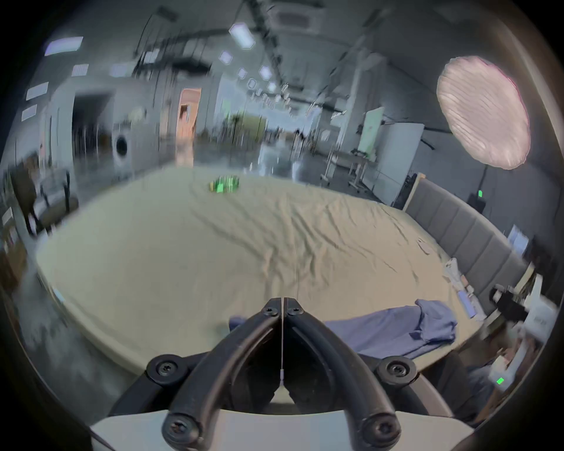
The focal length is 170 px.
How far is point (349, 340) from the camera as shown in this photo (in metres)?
0.28

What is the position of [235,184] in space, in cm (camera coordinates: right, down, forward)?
(-24.2, -21.6, 82.0)

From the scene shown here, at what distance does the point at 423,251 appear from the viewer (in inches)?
27.69

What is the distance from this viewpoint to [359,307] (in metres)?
0.36

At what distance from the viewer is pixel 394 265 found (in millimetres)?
549

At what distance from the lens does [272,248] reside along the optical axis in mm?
488

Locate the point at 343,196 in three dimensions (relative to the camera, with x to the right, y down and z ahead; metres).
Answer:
(0.431, -0.206, 1.111)

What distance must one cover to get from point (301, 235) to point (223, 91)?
24.636ft

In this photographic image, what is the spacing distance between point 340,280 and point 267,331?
16.36 inches

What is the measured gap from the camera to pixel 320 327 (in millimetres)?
69

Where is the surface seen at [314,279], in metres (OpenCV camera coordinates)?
(0.084, 0.141, 0.419)

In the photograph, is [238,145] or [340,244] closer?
[340,244]

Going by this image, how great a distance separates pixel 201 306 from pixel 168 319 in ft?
0.24

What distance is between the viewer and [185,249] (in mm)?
399

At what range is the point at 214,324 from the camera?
262 mm

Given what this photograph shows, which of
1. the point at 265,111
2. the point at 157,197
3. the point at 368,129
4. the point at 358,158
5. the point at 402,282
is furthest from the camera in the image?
the point at 265,111

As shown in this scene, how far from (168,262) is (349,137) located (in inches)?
249.51

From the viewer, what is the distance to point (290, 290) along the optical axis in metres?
0.37

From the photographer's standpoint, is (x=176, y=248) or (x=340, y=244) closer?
(x=176, y=248)

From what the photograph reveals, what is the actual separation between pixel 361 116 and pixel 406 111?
2944 mm

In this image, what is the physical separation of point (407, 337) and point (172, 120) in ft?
27.19

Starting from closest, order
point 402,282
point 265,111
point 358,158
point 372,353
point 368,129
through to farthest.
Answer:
1. point 372,353
2. point 402,282
3. point 358,158
4. point 368,129
5. point 265,111

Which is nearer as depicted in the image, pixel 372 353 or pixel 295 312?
pixel 295 312
